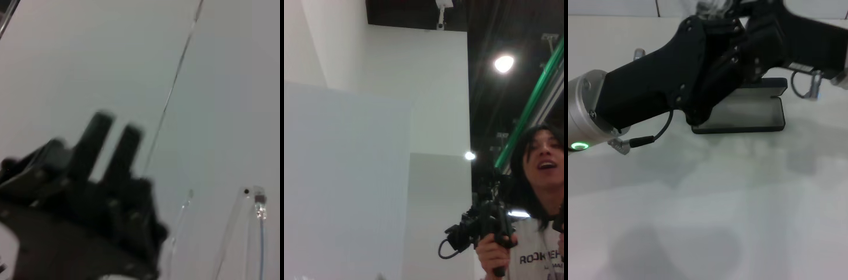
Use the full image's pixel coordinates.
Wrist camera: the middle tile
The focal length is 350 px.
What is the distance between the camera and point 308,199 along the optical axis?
0.859 metres

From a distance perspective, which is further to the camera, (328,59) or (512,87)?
(512,87)

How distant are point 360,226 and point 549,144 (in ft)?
2.115

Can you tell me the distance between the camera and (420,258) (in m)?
1.734

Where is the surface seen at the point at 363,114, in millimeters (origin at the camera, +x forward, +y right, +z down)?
(1031, -176, -74)

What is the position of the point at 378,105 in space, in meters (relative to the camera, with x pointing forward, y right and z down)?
(1.057, -0.135, -0.102)

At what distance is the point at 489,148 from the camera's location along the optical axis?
5.352m

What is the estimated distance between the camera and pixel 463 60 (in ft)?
8.341

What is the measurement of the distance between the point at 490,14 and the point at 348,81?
199.5 cm

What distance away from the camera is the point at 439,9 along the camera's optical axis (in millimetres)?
2532

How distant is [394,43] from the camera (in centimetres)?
257.2

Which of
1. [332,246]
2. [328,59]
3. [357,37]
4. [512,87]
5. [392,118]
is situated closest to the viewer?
[332,246]

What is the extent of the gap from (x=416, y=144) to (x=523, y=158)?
0.995 meters

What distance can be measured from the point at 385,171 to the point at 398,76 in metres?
1.556

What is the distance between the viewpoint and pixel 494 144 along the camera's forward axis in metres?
5.273

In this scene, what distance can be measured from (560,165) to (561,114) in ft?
12.089

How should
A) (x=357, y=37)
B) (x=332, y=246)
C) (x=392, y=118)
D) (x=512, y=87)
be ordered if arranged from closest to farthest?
(x=332, y=246) < (x=392, y=118) < (x=357, y=37) < (x=512, y=87)

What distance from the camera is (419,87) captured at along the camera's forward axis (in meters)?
2.367

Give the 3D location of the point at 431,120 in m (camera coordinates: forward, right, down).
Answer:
(2.225, 0.049, -0.126)

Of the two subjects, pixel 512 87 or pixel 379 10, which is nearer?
pixel 379 10

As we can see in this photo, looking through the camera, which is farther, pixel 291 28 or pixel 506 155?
pixel 506 155

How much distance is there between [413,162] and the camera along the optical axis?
2032 mm

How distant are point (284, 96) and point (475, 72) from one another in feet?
11.065
